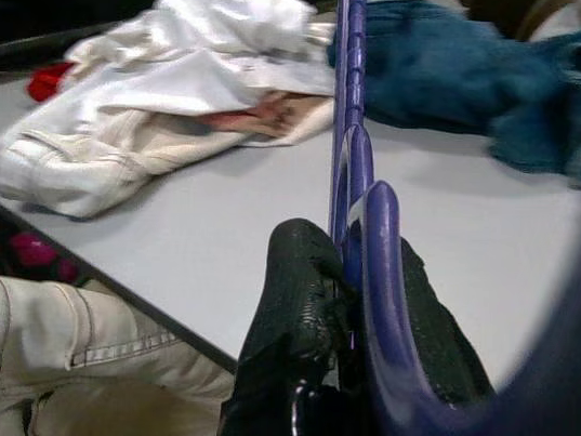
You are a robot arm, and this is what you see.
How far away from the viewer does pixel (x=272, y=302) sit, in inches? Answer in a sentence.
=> In this image, the depth of pixel (x=272, y=302) is roughly 3 inches.
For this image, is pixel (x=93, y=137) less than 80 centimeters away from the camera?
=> yes
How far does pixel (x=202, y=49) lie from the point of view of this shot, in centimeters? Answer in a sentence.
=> The z-distance from the camera to pixel (x=202, y=49) is 42 centimeters.
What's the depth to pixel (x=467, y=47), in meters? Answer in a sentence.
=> In camera coordinates, pixel (x=467, y=47) has a depth of 0.42 meters.
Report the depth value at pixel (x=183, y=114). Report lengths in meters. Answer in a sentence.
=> Pixel (x=183, y=114) lies at roughly 0.41 meters from the camera.
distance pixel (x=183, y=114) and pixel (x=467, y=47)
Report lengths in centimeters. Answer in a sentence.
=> The distance from pixel (x=183, y=114) to pixel (x=467, y=47) is 28 centimeters.
